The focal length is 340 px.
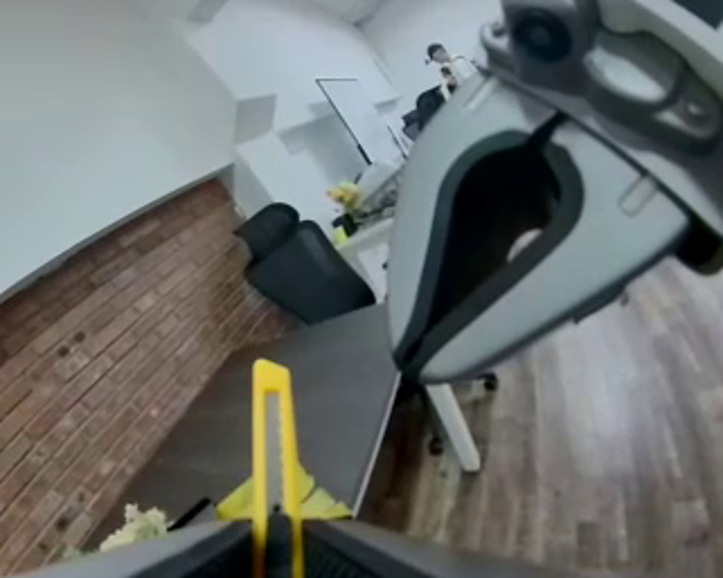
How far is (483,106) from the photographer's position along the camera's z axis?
0.402 ft

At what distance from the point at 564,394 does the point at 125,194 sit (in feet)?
5.905

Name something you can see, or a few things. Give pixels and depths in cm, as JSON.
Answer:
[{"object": "knife", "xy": [271, 471], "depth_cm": 11.3}]

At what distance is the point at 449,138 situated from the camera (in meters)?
0.130

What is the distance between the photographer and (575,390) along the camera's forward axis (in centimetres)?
129.9

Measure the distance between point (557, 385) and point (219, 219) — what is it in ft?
5.402

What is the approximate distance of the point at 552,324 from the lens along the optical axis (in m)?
0.103

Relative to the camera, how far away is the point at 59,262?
2.572 feet

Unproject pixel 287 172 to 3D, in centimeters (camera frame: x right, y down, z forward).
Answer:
(-37.1, -63.4, 179.1)

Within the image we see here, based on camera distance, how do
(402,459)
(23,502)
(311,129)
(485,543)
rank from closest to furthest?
(23,502) < (485,543) < (402,459) < (311,129)

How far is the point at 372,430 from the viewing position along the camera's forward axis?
0.586 metres

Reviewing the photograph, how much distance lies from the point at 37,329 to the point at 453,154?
1.139 metres

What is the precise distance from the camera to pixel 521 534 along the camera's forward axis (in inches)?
35.73

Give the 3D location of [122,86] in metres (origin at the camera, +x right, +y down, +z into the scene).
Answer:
(-0.861, -0.856, 1.062)

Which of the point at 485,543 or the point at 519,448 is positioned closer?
the point at 485,543

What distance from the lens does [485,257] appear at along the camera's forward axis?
0.147 meters

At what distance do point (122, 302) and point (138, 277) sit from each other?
0.402ft
